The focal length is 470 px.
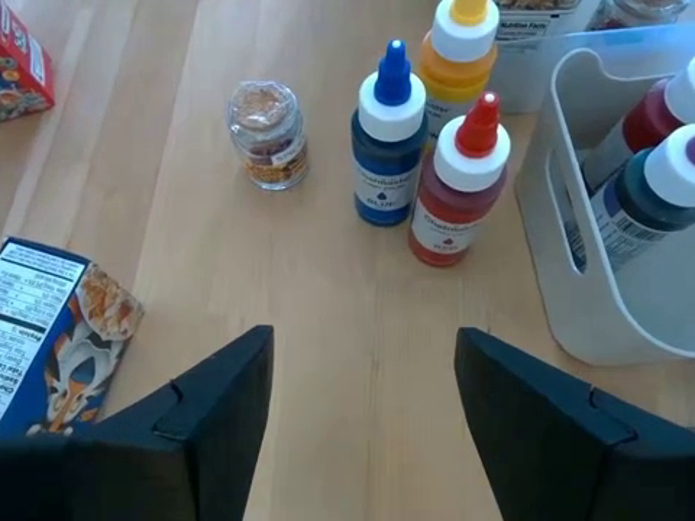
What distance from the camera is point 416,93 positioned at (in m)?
0.191

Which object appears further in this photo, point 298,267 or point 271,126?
point 298,267

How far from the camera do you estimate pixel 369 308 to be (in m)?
0.259

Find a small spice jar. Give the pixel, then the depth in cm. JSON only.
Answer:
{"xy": [268, 133], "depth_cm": 23.9}

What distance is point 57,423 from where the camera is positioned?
20.2 cm

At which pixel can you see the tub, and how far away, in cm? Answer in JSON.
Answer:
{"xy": [578, 275], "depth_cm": 20.5}

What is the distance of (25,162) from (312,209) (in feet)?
0.645

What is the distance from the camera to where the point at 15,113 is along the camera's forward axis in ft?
1.004

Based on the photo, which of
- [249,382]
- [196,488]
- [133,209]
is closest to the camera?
[196,488]

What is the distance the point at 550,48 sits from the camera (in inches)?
9.52

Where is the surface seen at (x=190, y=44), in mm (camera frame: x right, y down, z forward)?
(-113, -155, 329)

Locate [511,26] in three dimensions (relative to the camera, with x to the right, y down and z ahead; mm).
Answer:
(80, -115, 234)

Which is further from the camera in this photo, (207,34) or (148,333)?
(207,34)

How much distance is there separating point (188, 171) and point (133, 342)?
111 millimetres

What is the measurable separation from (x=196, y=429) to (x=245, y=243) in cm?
22.0

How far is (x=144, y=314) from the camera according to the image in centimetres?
26.0

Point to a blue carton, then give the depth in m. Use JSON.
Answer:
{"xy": [12, 340], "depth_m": 0.176}

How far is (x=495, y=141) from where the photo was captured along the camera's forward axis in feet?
0.575

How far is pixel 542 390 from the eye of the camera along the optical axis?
7.5cm

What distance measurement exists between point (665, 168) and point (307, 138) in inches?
7.56
